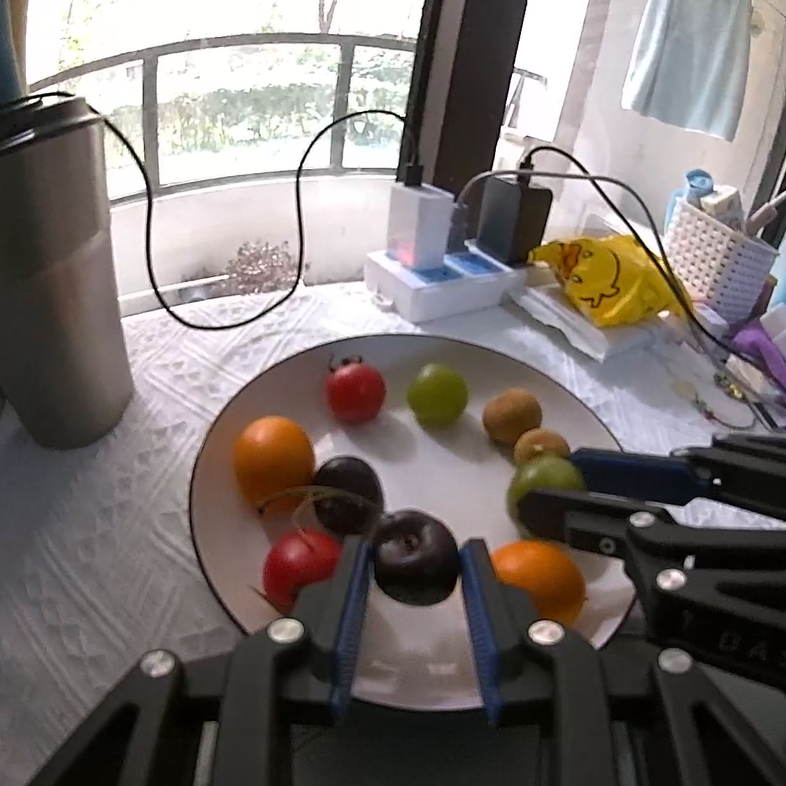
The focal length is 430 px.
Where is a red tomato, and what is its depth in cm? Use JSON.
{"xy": [299, 564], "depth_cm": 11.9}
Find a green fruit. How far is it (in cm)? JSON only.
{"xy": [544, 477], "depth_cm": 15.3}
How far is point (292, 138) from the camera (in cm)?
135.8
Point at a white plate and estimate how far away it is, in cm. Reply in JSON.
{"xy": [470, 358], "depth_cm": 21.8}
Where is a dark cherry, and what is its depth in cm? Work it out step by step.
Location: (416, 557)
Opposite edges: (416, 510), (416, 606)
Apparent size = 606 - 510 = 96 px
True size ≈ 2.7 cm
Depth = focal length × true size / apparent size = 430 × 2.7 / 96 = 12.1 cm
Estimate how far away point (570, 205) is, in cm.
183.5
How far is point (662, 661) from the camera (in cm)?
6.5
